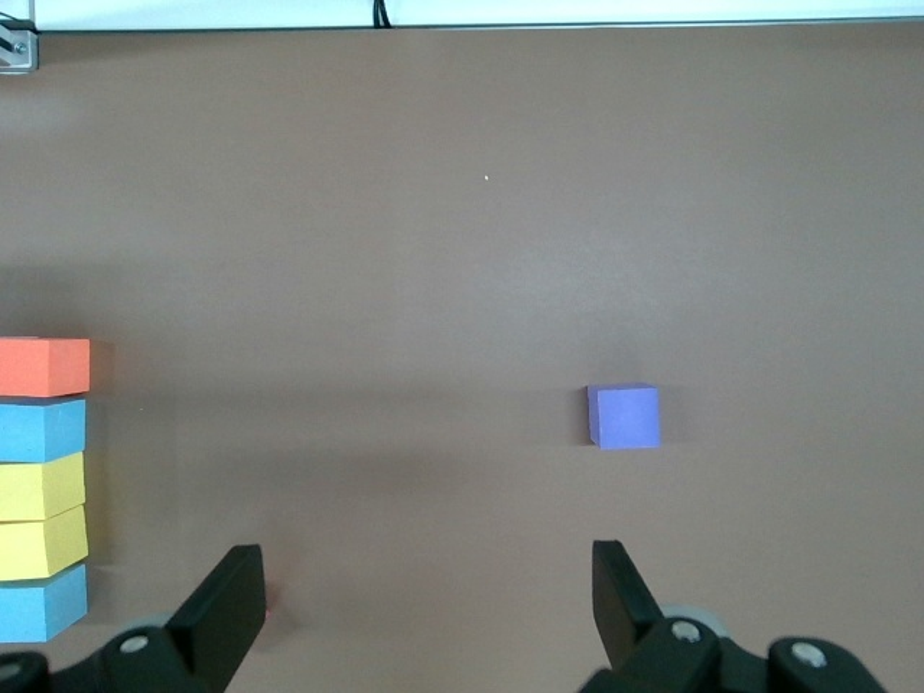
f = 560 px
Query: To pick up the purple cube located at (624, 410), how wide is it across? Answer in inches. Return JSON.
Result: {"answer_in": 2.7}
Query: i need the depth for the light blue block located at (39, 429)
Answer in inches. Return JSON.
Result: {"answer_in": 23.0}
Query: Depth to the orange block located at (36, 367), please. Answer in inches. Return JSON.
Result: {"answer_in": 22.5}
